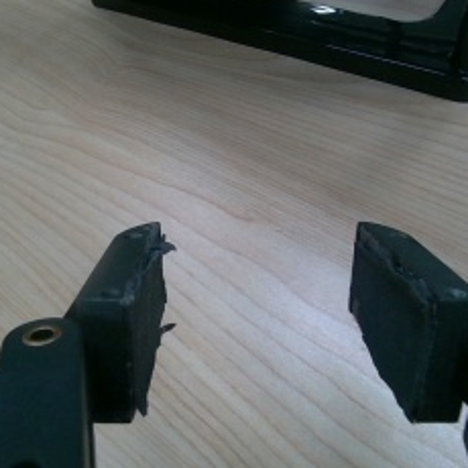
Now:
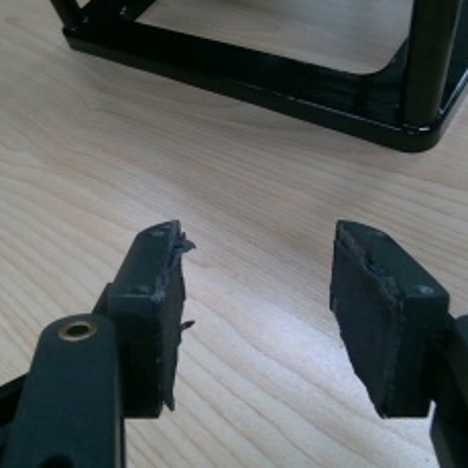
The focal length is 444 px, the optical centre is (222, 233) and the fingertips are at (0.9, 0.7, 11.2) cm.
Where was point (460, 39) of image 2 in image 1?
out of view
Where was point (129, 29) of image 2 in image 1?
out of view
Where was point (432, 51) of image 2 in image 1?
out of view
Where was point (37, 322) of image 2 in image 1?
[73, 279]
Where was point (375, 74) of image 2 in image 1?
[426, 20]
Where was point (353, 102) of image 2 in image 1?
[401, 51]
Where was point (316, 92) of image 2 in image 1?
[361, 42]
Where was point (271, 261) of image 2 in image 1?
[318, 214]
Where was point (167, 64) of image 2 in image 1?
[199, 17]
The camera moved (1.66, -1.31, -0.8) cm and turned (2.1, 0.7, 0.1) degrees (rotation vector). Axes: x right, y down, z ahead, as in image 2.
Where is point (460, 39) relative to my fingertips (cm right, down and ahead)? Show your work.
In image 1: out of view, so can't triangulate
Estimated depth: about 22.0 cm
Right of the camera = (x - centre x) * depth / focal length = (460 - 222) * 22.0 / 444 = 11.8 cm
Down from the camera = (y - centre y) * depth / focal length = (39 - 233) * 22.0 / 444 = -9.6 cm
From the fingertips = (right, down, depth) - fingertips = (11.8, -9.6, 22.0) - (0.9, 0.7, 11.2) = (10.9, -10.3, 10.8) cm
Between the fingers? no
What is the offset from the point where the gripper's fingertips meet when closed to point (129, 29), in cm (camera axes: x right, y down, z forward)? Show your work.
In image 1: out of view, so can't triangulate
Estimated depth: about 29.9 cm
Right of the camera = (x - centre x) * depth / focal length = (129 - 222) * 29.9 / 444 = -6.3 cm
Down from the camera = (y - centre y) * depth / focal length = (29 - 233) * 29.9 / 444 = -13.7 cm
From the fingertips = (right, down, depth) - fingertips = (-6.3, -13.7, 29.9) - (0.9, 0.7, 11.2) = (-7.2, -14.4, 18.7) cm
Between the fingers? no
